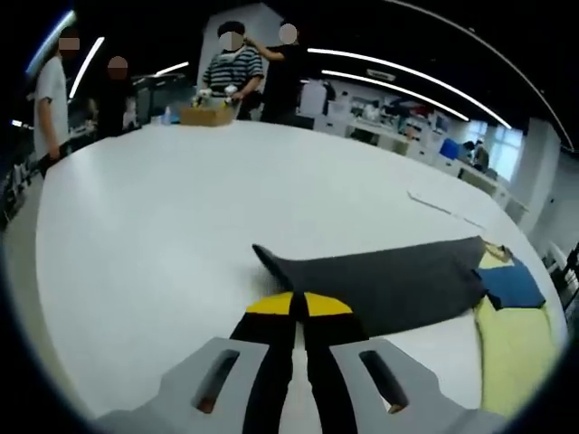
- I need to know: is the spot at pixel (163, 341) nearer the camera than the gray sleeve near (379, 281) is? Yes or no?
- yes
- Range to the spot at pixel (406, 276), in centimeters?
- Maybe 18.8 cm.
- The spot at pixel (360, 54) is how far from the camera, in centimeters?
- I'd estimate 317.9 cm.
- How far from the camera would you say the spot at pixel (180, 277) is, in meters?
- Roughly 0.156 m from the viewpoint.
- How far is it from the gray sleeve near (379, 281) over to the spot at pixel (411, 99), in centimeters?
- Best guess: 629.4 cm.
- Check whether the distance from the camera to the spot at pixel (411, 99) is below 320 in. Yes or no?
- yes
